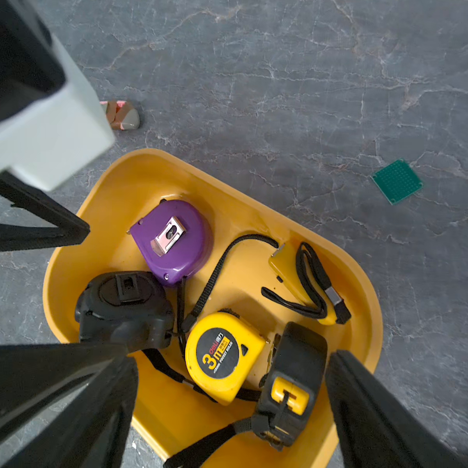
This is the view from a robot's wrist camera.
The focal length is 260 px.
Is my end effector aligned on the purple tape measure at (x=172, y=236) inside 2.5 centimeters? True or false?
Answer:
False
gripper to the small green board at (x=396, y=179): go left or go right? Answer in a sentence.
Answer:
Compared with the jaws, the small green board at (x=396, y=179) is off to the right.
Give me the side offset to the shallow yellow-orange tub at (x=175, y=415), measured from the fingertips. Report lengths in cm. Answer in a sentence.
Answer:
The off-center distance of the shallow yellow-orange tub at (x=175, y=415) from the gripper centerline is 4.3 centimeters left.
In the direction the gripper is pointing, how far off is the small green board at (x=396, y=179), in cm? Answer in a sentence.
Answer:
The axial distance from the jaws to the small green board at (x=396, y=179) is 16.0 centimeters.
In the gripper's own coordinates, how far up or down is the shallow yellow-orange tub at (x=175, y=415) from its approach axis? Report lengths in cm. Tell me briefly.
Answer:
Go 12.0 centimeters down.
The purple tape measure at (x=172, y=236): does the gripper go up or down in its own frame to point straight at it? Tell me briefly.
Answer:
Shift down.
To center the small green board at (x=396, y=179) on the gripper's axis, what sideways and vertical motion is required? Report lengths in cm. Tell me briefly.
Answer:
Move the gripper 14.3 centimeters right and 2.0 centimeters up.
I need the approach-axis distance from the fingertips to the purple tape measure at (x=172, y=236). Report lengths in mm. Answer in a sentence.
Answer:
The purple tape measure at (x=172, y=236) lies ahead of the gripper tips, along the gripper axis, by 149 millimeters.
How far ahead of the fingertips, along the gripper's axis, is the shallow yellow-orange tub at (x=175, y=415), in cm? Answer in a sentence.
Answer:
Ignoring sideways offset, the shallow yellow-orange tub at (x=175, y=415) is ahead of the fingertips along the approach axis by 5.5 centimeters.
